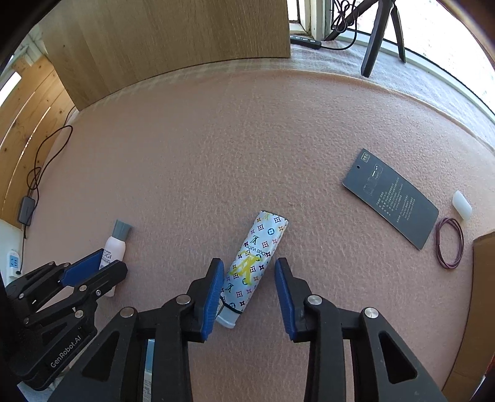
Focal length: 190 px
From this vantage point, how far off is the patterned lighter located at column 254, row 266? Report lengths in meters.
0.112 m
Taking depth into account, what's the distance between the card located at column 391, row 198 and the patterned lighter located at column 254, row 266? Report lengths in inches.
4.8 in
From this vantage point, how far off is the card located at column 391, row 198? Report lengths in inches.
4.9 in
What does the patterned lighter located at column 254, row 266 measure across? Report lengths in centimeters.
2.0 cm
